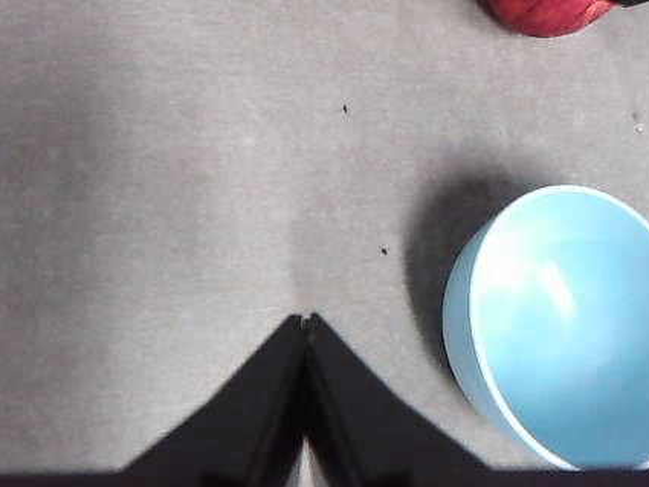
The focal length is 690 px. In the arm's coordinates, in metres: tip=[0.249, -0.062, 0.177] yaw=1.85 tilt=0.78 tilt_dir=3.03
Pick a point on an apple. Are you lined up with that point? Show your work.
Apple: at (541, 11)
Where the gripper would land if it went straight down: (156, 411)
Error right in the image ≈ 0.180 m
Error up in the image ≈ 0.201 m
Image right, in the arm's axes = (cos(yaw), sin(yaw)) = (cos(1.85), sin(1.85)) = (-0.276, 0.961)
Image up, in the arm's axes = (-sin(yaw), cos(yaw)) = (-0.961, -0.276)
Move = error right × image right + error up × image up = 0.180 × (-0.276, 0.961) + 0.201 × (-0.961, -0.276) = (-0.243, 0.118) m
Target = tip + move = (0.249, -0.062) + (-0.243, 0.118) = (0.006, 0.056) m
Length of the move = √((-0.243)² + 0.118²) = 0.270 m
Lined up (within 0.02 m)? 0.270 ≥ 0.02, so no
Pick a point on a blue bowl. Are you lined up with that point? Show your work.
Blue bowl: at (574, 333)
Where the gripper would land if it went straight down: (156, 411)
Error right in the image ≈ 0.202 m
Error up in the image ≈ 0.039 m
Image right, in the arm's axes = (cos(yaw), sin(yaw)) = (cos(1.85), sin(1.85)) = (-0.276, 0.961)
Image up, in the arm's axes = (-sin(yaw), cos(yaw)) = (-0.961, -0.276)
Move = error right × image right + error up × image up = 0.202 × (-0.276, 0.961) + 0.039 × (-0.961, -0.276) = (-0.093, 0.183) m
Target = tip + move = (0.249, -0.062) + (-0.093, 0.183) = (0.156, 0.121) m
Length of the move = √((-0.093)² + 0.183²) = 0.205 m
Lined up (within 0.02 m)? 0.205 ≥ 0.02, so no
